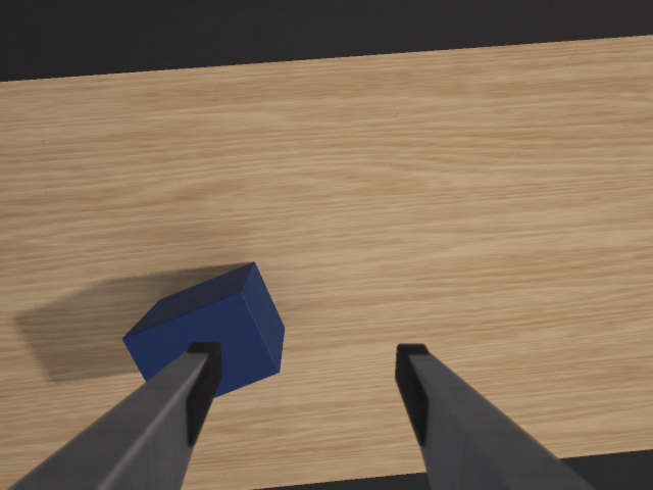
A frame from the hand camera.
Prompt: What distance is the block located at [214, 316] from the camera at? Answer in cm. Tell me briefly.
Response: About 20.5cm from the camera.

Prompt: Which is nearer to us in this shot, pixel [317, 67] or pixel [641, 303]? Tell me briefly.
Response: Going with pixel [317, 67].

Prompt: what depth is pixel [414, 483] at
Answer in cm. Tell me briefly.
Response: It's about 29.7cm away.

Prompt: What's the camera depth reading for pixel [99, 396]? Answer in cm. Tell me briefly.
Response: Estimated at 27.2cm.

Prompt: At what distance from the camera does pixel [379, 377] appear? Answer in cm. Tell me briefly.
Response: Looks like 27.8cm.

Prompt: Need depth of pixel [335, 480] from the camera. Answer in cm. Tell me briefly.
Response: Pixel [335, 480] sits about 29.3cm away.

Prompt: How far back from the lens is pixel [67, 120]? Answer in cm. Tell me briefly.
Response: That's 23.6cm.

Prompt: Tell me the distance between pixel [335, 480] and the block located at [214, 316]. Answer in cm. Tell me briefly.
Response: Looks like 16.5cm.

